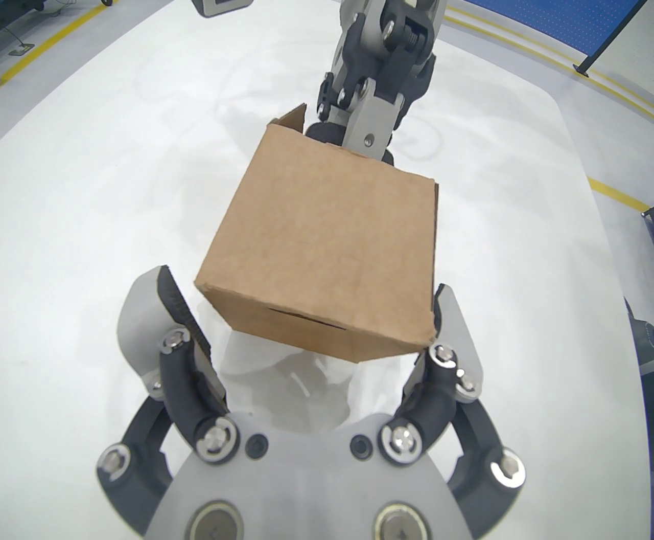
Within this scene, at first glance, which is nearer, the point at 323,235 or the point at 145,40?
the point at 323,235

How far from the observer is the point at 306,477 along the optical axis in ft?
0.170

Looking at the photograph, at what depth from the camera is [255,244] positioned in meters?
0.075

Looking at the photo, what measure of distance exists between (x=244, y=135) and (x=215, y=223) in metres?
0.094

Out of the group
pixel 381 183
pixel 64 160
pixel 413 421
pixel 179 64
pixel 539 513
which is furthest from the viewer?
pixel 179 64

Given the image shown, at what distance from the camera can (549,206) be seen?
24.8cm

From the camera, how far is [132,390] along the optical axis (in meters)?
0.123

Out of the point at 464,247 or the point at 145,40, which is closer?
the point at 464,247

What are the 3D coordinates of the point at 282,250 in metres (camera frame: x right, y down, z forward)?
(-0.009, -0.007, 0.075)

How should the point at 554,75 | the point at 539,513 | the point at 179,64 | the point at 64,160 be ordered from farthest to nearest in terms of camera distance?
the point at 554,75, the point at 179,64, the point at 64,160, the point at 539,513

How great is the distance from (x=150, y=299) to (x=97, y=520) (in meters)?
0.115

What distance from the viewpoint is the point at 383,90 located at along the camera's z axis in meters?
0.115

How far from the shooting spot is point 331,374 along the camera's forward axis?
0.474ft

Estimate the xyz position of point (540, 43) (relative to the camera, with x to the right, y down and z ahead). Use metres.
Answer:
(2.112, -2.141, 1.968)

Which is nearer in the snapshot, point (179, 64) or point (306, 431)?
point (306, 431)

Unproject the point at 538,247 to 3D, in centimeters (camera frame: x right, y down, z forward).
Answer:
(21.2, -2.5, 21.9)

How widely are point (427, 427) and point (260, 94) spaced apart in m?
0.291

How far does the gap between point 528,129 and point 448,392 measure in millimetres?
412

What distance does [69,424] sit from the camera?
111 millimetres

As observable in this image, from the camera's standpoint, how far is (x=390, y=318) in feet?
0.240

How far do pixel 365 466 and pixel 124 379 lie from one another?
0.436 feet

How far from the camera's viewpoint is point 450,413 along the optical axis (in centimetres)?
7.0

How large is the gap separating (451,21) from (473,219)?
9.407 feet
